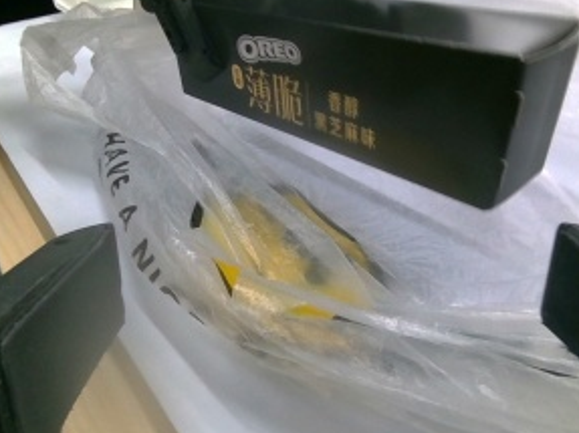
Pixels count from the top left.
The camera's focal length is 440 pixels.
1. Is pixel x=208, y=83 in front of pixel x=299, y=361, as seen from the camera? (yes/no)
no
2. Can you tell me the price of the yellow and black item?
I can't tell its price from this photo.
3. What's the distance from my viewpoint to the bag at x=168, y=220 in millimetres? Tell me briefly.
Approximately 219 mm.
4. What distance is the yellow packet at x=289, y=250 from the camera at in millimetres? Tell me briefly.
The camera is 205 mm from the yellow packet at x=289, y=250.
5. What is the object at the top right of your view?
It's a black Oreo box with gold Chinese lettering.
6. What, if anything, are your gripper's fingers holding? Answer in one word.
Nothing
